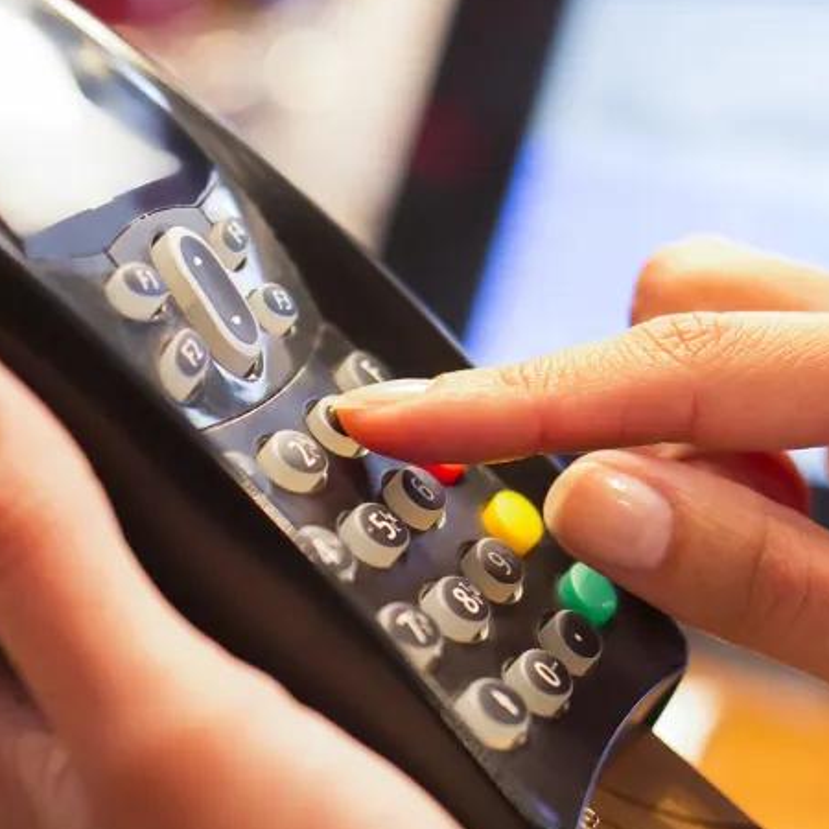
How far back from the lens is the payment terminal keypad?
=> 34.9cm
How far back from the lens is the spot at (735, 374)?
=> 34.5cm
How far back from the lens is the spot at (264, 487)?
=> 33.4cm
